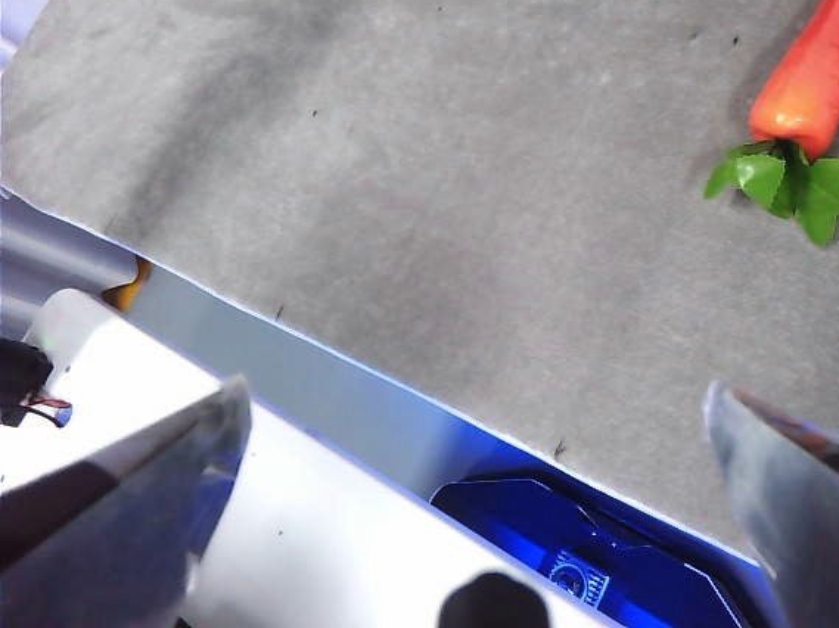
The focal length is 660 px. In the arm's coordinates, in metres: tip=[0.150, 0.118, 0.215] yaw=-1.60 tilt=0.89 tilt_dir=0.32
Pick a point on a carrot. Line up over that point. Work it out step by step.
Carrot: pixel (801, 103)
Spot straight below the gripper: (655, 512)
Error right in the image ~ 0.092 m
Error up in the image ~ 0.172 m
Image right, in the arm's axes = (cos(yaw), sin(yaw)) = (cos(-1.60), sin(-1.60)) = (-0.029, -1.000)
Image up, in the arm's axes = (-sin(yaw), cos(yaw)) = (1.000, -0.029)
Move = error right * image right + error up * image up = 0.092 * (-0.029, -1.000) + 0.172 * (1.000, -0.029) = (0.169, -0.097) m
Goal = tip + move = (0.150, 0.118) + (0.169, -0.097) = (0.319, 0.021) m
Distance to move = sqrt(0.169**2 + (-0.097)**2) = 0.195 m
Lined up to begin with (within 0.02 m)? 0.195 >= 0.02, so no
